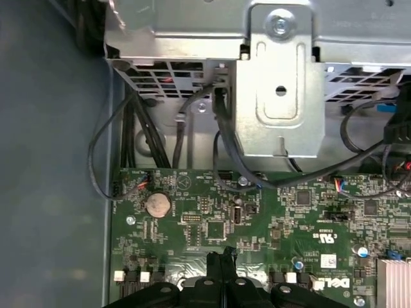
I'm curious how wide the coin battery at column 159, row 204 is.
About 2.2 cm.
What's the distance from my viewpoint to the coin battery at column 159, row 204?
About 21.2 cm.
